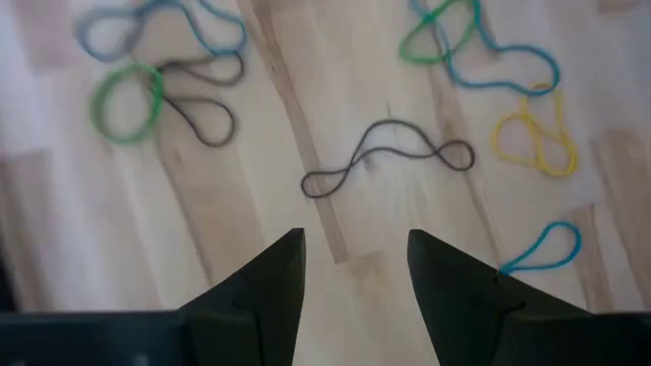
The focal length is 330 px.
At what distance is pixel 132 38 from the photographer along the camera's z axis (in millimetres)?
251

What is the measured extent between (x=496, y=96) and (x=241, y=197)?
21.4 cm

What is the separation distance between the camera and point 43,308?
0.241 m

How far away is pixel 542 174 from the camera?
0.841 ft

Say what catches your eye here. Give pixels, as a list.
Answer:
- dark band (381, 145)

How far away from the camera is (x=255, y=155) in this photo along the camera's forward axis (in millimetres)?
250

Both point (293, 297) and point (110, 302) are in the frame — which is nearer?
point (293, 297)

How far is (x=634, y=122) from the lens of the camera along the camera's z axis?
260 millimetres

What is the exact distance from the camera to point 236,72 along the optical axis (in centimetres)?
25.3

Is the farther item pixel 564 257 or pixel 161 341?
pixel 564 257

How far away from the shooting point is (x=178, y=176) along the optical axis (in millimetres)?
248

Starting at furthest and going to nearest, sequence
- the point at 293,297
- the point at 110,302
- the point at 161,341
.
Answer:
the point at 110,302
the point at 293,297
the point at 161,341

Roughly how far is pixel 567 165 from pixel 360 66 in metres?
0.180

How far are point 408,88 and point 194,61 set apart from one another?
0.166m

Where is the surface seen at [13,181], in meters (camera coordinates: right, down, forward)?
(-0.235, -0.003, 0.244)

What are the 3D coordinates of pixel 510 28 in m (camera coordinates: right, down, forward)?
(0.145, -0.126, 0.260)

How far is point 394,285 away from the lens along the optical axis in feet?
0.819

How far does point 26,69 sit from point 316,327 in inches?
11.58
